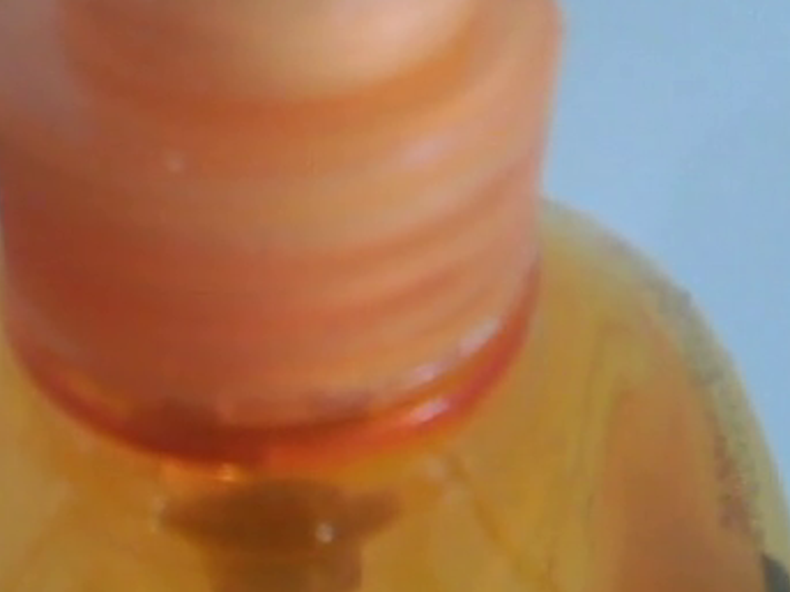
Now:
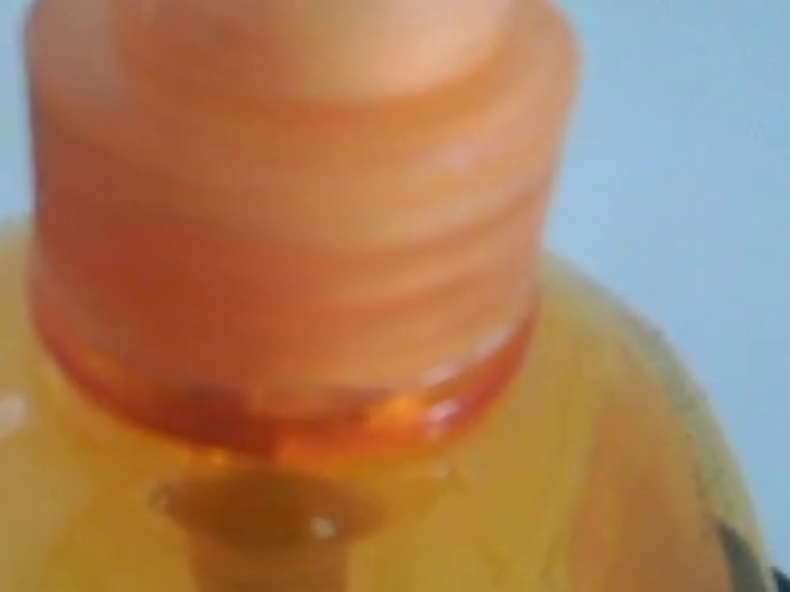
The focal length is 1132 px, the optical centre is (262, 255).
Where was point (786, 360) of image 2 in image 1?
out of view
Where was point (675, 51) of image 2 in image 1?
out of view
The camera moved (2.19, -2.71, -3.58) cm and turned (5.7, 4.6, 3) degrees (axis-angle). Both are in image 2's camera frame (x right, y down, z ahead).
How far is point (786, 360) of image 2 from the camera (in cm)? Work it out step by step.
Same point in image 1: out of view, so can't triangulate
Depth by eye ≈ 37.4 cm
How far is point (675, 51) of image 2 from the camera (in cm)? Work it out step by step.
Same point in image 1: out of view, so can't triangulate
Depth by eye ≈ 34.8 cm
